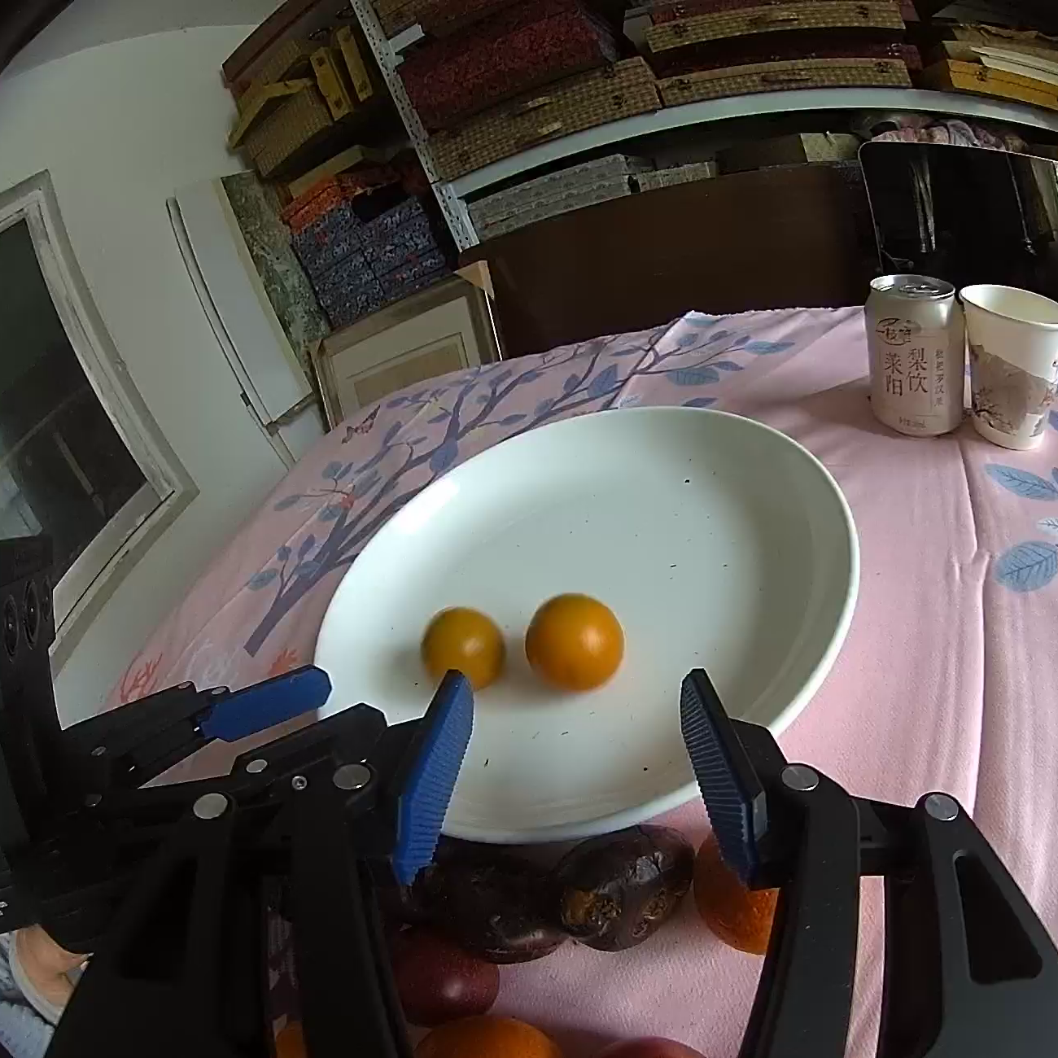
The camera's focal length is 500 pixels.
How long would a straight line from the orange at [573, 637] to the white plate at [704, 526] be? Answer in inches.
4 inches.
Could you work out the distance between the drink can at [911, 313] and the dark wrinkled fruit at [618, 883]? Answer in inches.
11 inches.
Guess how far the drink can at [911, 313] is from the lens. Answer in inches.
8 inches.
